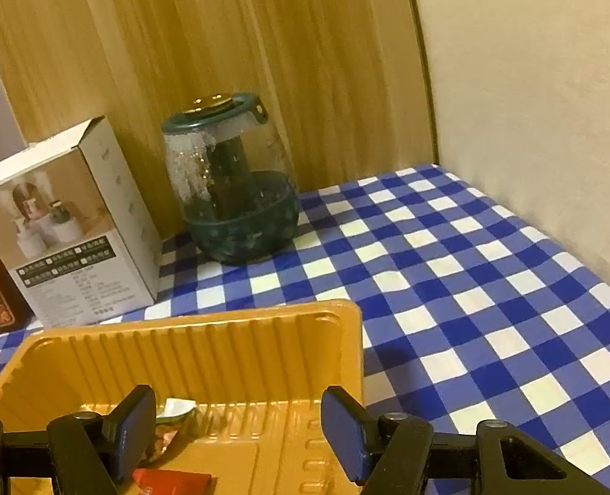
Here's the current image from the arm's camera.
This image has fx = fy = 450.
Query: Please compute the straight-line distance between pixel 217,47 and pixel 413,153. Use cm.
Result: 29.3
Query: Ranking pixel 281,484 and pixel 413,153 by distance from the camera, which comes out farther?
Result: pixel 413,153
Query: Estimate how far from the lens pixel 217,47 is. Use cm.
Result: 48.3
Query: Which is nearest the camera out of pixel 128,231 and pixel 100,333?
Result: pixel 100,333
Query: Check which of pixel 594,421 and pixel 269,243 is farther from the camera.
Result: pixel 269,243
Query: What is the true 3D distance from pixel 281,484 to pixel 269,243 (cm)?
Result: 26.7
Query: Pixel 100,333 from pixel 128,231, distance (cm)?
Result: 14.5
